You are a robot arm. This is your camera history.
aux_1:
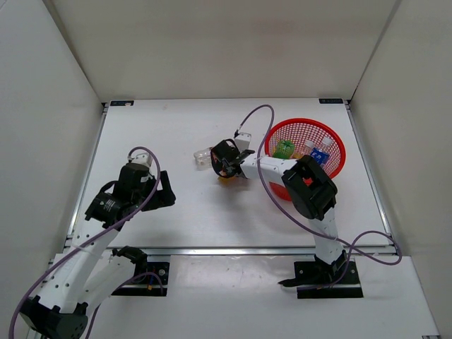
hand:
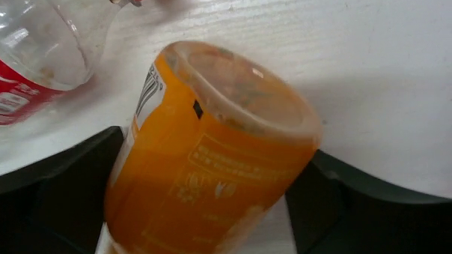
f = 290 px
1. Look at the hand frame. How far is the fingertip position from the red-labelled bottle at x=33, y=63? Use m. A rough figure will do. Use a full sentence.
The Euclidean distance from the gripper fingertips to the red-labelled bottle at x=33, y=63 is 0.08 m.
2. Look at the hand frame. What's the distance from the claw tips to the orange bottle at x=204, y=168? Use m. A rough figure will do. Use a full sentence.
The distance separating the orange bottle at x=204, y=168 from the fingertips is 0.06 m.
